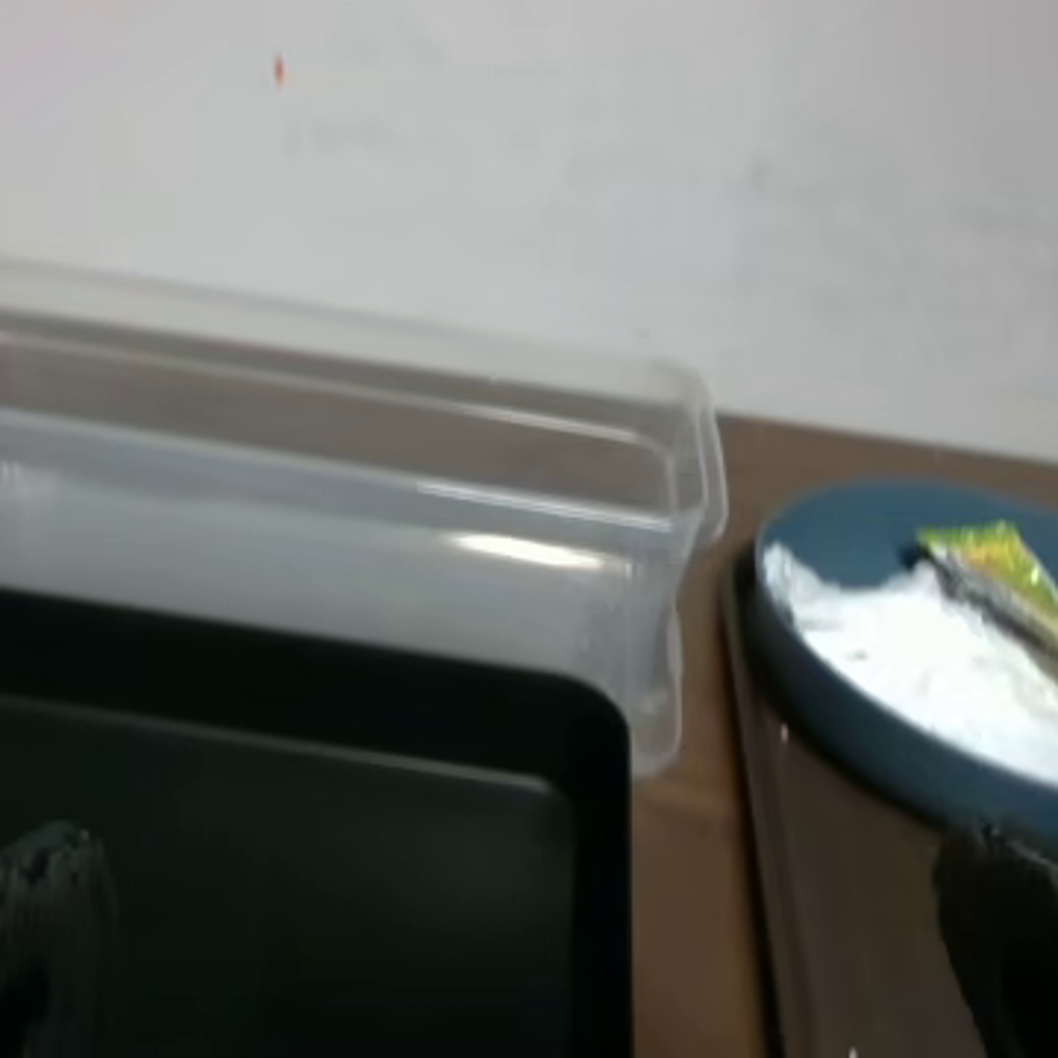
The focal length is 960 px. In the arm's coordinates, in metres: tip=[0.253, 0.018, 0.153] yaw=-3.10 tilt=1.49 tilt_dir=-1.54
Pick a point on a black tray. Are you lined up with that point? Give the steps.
Black tray: pixel (351, 803)
Going straight down, the gripper lands: below the image
Error right in the image ≈ -0.031 m
Error up in the image ≈ 0.154 m
Image right, in the arm's axes = (cos(yaw), sin(yaw)) = (cos(-3.10), sin(-3.10)) = (-0.999, -0.042)
Image up, in the arm's axes = (-sin(yaw), cos(yaw)) = (0.042, -0.999)
Move = error right · image right + error up · image up = -0.031 · (-0.999, -0.042) + 0.154 · (0.042, -0.999) = (0.037, -0.153) m
Goal = tip + move = (0.253, 0.018) + (0.037, -0.153) = (0.290, -0.135) m
Distance to move = √(0.037² + (-0.153)²) = 0.157 m
Lined up (within 0.02 m)? 0.157 ≥ 0.02, so no
